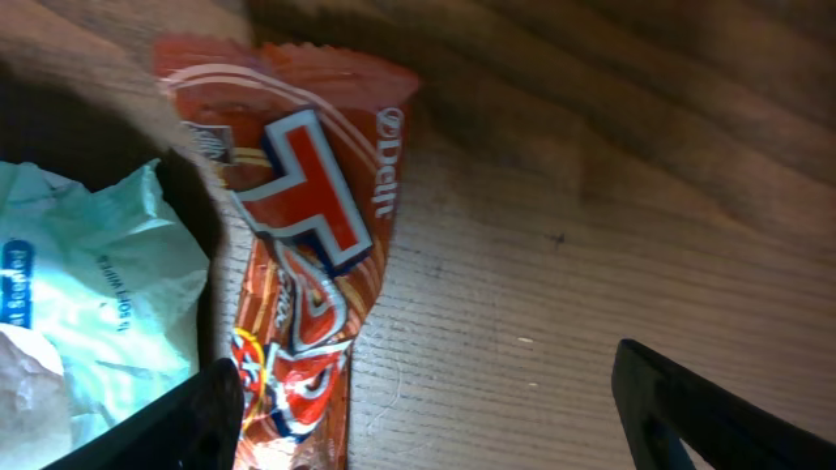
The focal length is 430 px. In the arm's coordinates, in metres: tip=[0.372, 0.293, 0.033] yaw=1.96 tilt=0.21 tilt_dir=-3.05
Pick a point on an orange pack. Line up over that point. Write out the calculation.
Orange pack: at (294, 111)
Spot straight below the gripper: (406, 311)
Offset right in the image ≈ -0.025 m
Offset up in the image ≈ 0.060 m
Image right, in the arm's axes = (cos(yaw), sin(yaw)) = (cos(1.96), sin(1.96)) = (-0.379, 0.925)
Image up, in the arm's axes = (-sin(yaw), cos(yaw)) = (-0.925, -0.379)
Move = offset right × image right + offset up × image up = -0.025 × (-0.379, 0.925) + 0.060 × (-0.925, -0.379) = (-0.046, -0.046) m
Target = tip + move = (0.372, 0.293) + (-0.046, -0.046) = (0.326, 0.247) m
Distance to move = √((-0.046)² + (-0.046)²) = 0.065 m
Lined up before moving (within 0.02 m)? 0.065 ≥ 0.02, so no
